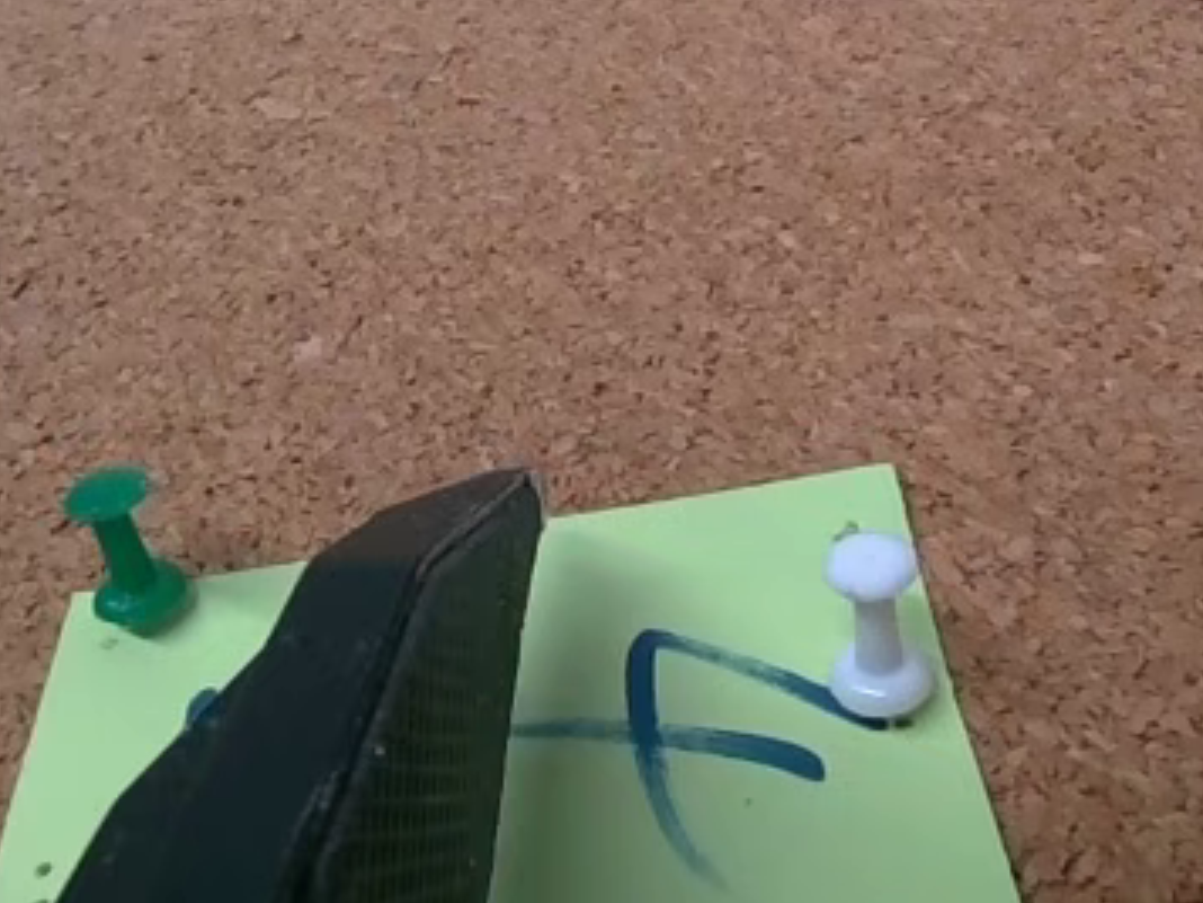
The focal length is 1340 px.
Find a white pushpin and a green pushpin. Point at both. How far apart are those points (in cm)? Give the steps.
White pushpin: pixel (880, 678), depth ≈ 10.0 cm
Green pushpin: pixel (143, 593), depth ≈ 11.3 cm
Difference in the image plane ≈ 6.2 cm
Depth difference = 11.3 − 10.0 = 1.3 cm
Distance = √(difference in the image plane² + depth difference²) = √(6.2² + 1.3²) = 6.3 cm
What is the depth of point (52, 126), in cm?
17.2
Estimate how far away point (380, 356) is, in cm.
13.5
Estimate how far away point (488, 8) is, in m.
0.178
